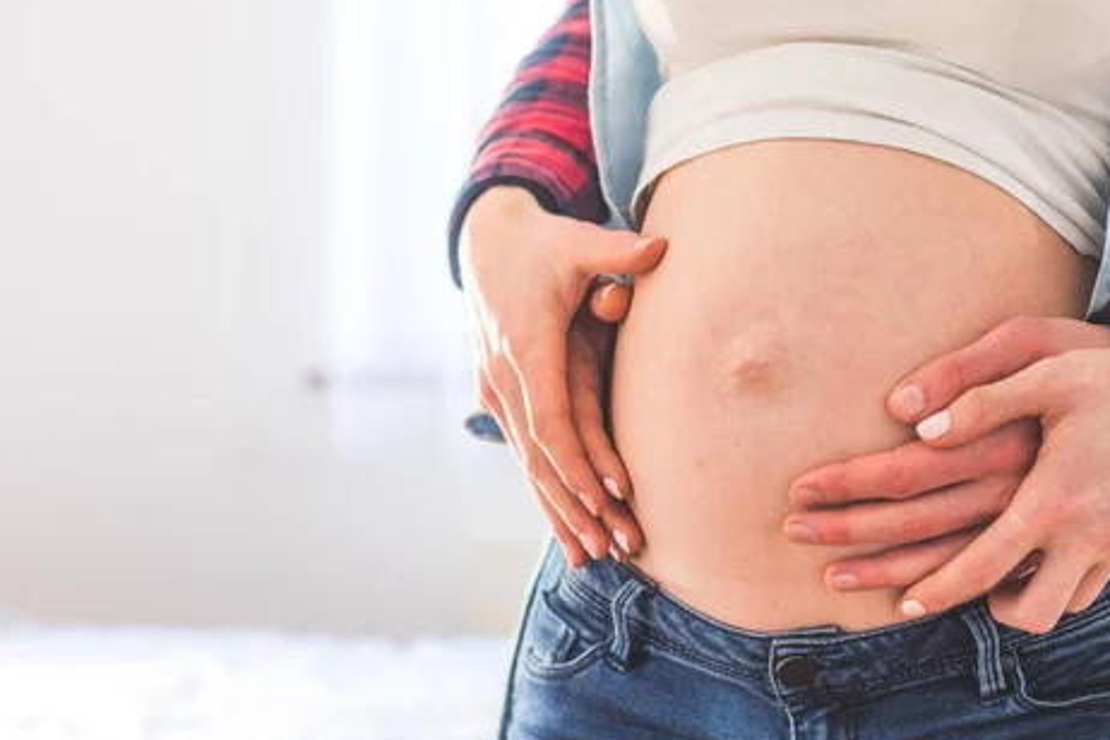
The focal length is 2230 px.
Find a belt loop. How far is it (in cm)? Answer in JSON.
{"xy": [986, 652], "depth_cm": 126.5}
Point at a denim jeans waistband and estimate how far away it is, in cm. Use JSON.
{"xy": [818, 645], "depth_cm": 127.9}
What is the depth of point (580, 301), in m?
1.383
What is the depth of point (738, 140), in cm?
135.6
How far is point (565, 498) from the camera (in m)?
1.350
